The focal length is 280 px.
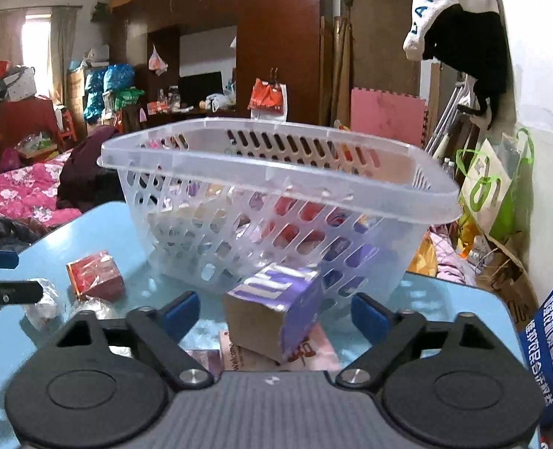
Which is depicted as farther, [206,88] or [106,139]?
[206,88]

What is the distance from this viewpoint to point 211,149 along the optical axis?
1.120ft

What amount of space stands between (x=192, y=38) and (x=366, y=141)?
10.779 feet

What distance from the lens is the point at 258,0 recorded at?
1.807 metres

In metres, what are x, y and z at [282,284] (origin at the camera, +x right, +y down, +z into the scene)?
(0.003, 0.029, 0.133)

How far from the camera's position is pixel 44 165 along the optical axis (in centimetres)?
116.6

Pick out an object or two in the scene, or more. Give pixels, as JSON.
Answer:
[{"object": "clear slotted plastic basket", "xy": [275, 205]}]

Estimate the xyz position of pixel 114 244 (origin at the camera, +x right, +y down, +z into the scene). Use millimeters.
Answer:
(-192, 23, 288)

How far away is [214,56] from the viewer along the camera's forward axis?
2.606m

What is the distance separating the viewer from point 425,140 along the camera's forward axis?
2.223 metres

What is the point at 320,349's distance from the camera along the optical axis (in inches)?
6.11

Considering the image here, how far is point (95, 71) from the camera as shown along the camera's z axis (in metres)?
2.308

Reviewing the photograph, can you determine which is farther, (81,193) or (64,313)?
(81,193)

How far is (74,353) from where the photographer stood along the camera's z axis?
52 mm

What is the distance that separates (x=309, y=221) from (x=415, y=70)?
8.896 feet

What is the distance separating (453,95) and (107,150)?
1806mm

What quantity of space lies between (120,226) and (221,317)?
0.213 m

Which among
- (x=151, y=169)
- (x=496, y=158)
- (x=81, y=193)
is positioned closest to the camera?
(x=151, y=169)
